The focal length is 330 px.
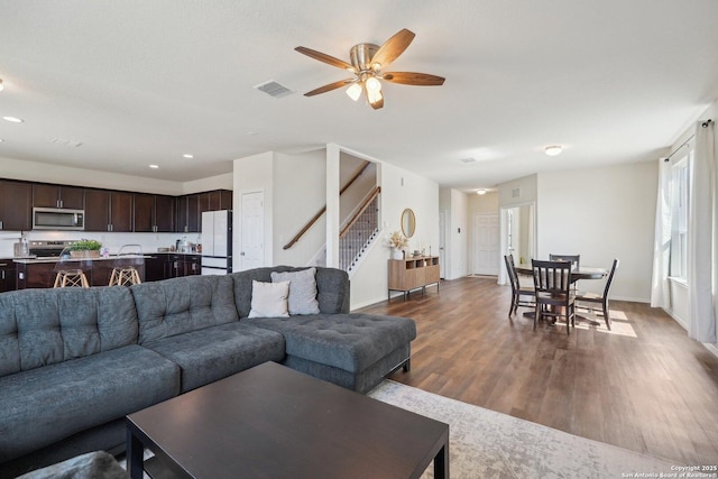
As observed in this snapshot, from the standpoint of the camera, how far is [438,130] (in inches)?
174

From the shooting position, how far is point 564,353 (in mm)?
3451

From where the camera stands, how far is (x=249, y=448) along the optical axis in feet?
4.09

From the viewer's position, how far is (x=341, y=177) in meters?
7.58

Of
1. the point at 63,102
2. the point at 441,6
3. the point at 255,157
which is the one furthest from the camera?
the point at 255,157

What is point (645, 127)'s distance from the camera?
425 cm

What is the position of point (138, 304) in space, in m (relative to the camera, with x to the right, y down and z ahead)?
(-1.72, 0.51, 2.54)

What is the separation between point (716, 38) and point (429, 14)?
2.15 meters

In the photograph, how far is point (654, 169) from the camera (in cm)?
612

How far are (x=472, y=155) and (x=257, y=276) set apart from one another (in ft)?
14.0

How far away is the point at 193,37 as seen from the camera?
2.33 metres

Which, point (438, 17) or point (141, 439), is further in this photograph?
point (438, 17)

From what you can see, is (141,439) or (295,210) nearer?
(141,439)

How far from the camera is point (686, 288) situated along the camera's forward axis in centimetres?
451

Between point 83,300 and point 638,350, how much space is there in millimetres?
5198

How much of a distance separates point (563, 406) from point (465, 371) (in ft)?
2.66

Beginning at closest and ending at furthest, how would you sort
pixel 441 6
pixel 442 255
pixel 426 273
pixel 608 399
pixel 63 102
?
pixel 441 6 < pixel 608 399 < pixel 63 102 < pixel 426 273 < pixel 442 255

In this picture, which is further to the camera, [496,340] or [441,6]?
[496,340]

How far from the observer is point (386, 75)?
8.16 feet

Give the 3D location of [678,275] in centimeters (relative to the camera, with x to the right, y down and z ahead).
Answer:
(492, 55, 502)

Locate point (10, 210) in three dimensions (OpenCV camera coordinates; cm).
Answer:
(-628, -53, 587)

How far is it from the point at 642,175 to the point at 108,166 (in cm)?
1057

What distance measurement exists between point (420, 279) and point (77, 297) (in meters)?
5.49
